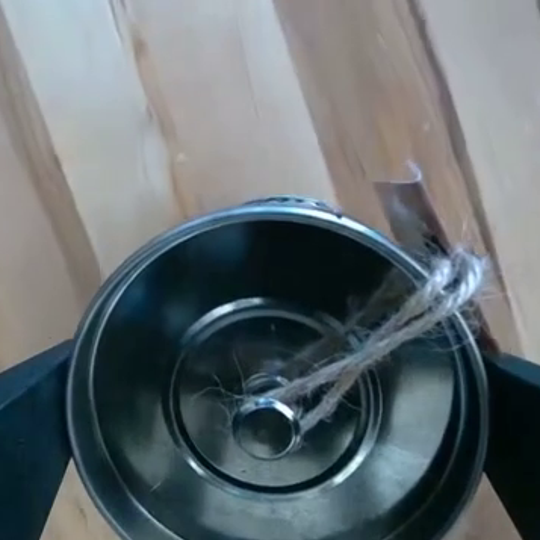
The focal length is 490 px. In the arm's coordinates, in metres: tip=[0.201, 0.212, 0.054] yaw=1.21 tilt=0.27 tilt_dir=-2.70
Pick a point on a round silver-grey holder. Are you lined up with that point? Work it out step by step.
Round silver-grey holder: pixel (206, 471)
Where the gripper would land: (277, 356)
Offset right in the picture ≈ -0.013 m
Offset up in the picture ≈ -0.023 m
Picture right, in the arm's axes = (cos(yaw), sin(yaw)) = (cos(1.21), sin(1.21)) = (0.353, 0.936)
Picture up, in the arm's axes = (-sin(yaw), cos(yaw)) = (-0.936, 0.353)
Move = offset right × picture right + offset up × picture up = -0.013 × (0.353, 0.936) + (-0.023) × (-0.936, 0.353) = (0.017, -0.020) m
Target = tip + move = (0.201, 0.212) + (0.017, -0.020) = (0.218, 0.192) m
Distance to move = √(0.017² + (-0.020)²) = 0.026 m
Lined up (within 0.02 m)? 0.026 ≥ 0.02, so no
